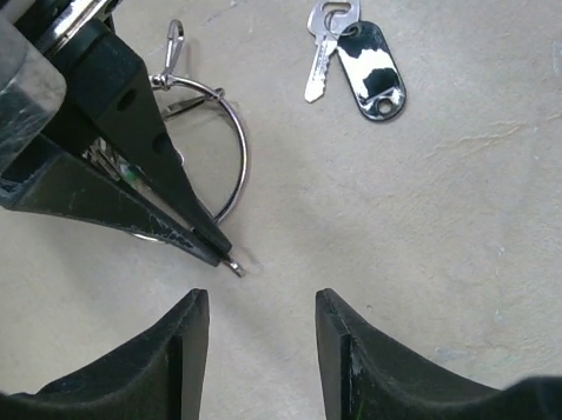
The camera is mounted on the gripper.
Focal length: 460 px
Input: From the wrist camera view, how far is the silver key from the fingertips?
A: 15.0cm
B: 29.3cm
Output: A: 15.0cm
Input: Where does the black key tag sit, left or right, with respect to the gripper?
A: left
B: right
Output: B: right
Input: How far away from the viewer does the black key tag sit?
A: 21.5cm
B: 11.2cm
Output: A: 21.5cm
